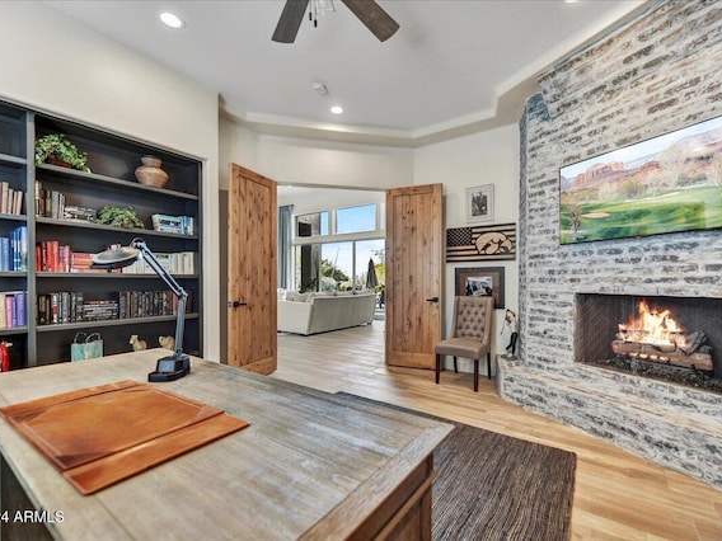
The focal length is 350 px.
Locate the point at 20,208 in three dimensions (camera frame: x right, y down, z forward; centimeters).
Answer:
(-232, -42, 249)

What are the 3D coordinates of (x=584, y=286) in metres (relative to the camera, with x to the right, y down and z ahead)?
(1.87, 0.13, 2.78)

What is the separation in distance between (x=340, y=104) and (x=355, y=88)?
39 cm

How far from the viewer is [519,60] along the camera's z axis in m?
2.93

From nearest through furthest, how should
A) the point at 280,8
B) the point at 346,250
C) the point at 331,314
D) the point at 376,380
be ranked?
the point at 280,8 < the point at 376,380 < the point at 331,314 < the point at 346,250

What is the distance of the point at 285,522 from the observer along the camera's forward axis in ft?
2.01

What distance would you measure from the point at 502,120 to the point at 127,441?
4.31 meters

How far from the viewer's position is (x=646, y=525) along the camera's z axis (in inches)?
64.9

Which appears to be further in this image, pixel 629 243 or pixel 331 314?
pixel 331 314

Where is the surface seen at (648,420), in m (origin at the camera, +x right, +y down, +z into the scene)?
(1.91, 1.00, 2.19)

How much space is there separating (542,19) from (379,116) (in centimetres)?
195

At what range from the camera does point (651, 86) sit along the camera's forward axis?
7.64 feet

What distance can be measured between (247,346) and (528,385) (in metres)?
2.82

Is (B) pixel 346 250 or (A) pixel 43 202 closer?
(A) pixel 43 202

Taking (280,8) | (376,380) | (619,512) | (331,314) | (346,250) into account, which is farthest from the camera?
(346,250)

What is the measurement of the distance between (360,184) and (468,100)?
1714 mm

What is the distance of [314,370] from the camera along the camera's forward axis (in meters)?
4.39

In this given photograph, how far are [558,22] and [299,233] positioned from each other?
27.8 feet

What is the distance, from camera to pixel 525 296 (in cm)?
337

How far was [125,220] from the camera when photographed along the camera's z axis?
3015mm

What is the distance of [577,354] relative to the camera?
2.85 m

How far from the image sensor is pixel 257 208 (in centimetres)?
395

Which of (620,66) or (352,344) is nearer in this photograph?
(620,66)
